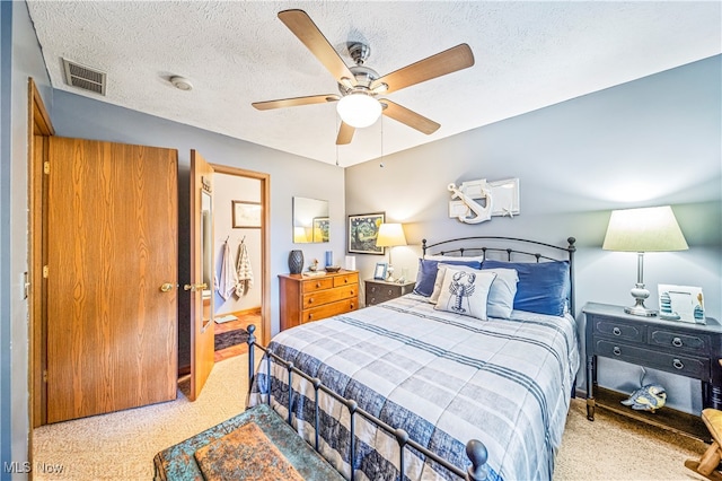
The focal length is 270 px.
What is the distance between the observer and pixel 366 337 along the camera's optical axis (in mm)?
1759

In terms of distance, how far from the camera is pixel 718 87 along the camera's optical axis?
6.18 feet

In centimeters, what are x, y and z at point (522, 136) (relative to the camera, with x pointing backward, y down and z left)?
(-273, -104, -161)

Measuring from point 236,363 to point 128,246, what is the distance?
1690 mm

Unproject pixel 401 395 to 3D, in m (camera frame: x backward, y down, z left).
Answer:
(-1.16, 0.65, -0.17)

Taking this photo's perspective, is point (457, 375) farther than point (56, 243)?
No

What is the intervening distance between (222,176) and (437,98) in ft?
12.7

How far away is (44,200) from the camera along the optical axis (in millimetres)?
2023

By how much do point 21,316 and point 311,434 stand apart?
1589mm

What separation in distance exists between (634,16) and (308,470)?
2.80 meters

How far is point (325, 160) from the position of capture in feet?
13.9

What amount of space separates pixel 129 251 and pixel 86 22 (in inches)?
61.0

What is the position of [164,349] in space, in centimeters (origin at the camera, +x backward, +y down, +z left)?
(-239, 95, 172)

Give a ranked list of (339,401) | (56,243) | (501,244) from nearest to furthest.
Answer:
(339,401), (56,243), (501,244)

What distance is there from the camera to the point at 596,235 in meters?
2.35

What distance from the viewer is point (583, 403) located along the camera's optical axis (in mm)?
2303

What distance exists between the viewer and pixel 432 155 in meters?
3.46

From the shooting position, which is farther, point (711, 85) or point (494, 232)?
point (494, 232)

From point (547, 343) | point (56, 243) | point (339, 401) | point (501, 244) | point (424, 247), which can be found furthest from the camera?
point (424, 247)

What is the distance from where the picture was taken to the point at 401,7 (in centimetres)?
147

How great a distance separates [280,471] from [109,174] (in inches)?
99.2

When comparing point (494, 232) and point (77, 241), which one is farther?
point (494, 232)

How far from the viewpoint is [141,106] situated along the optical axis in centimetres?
254
